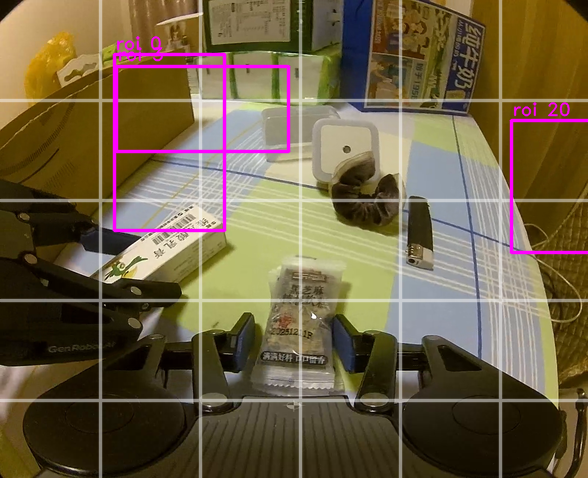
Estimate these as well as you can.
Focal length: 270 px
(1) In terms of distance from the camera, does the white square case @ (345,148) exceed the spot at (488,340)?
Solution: Yep
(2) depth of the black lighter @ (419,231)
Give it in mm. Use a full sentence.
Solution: The distance between the lens and the black lighter @ (419,231) is 220 millimeters.
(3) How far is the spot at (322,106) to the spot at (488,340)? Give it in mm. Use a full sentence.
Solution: Going straight from the spot at (322,106) to the spot at (488,340) covers 282 millimeters.
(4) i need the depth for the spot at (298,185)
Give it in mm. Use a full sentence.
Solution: The range from the camera to the spot at (298,185) is 272 millimeters.
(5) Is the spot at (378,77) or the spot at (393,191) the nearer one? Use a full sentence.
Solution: Out of the spot at (378,77) and the spot at (393,191), closest to the camera is the spot at (393,191).
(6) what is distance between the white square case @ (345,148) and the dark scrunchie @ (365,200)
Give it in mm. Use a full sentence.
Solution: The distance from the white square case @ (345,148) to the dark scrunchie @ (365,200) is 62 millimeters.
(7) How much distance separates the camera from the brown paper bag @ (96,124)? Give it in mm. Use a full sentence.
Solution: The distance between the lens and the brown paper bag @ (96,124) is 210 millimeters.
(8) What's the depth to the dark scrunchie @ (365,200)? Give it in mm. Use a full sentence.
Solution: The dark scrunchie @ (365,200) has a depth from the camera of 223 millimeters.
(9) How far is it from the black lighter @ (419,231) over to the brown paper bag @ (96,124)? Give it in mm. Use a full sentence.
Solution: Between the black lighter @ (419,231) and the brown paper bag @ (96,124), the distance is 337 millimeters.
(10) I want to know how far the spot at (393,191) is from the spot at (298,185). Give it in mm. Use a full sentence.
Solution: distance from the spot at (393,191) to the spot at (298,185) is roughly 101 millimeters
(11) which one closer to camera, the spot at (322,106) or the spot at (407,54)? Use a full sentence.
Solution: Comparing how far the spot at (322,106) and the spot at (407,54) are from the camera, the nearer is the spot at (322,106).
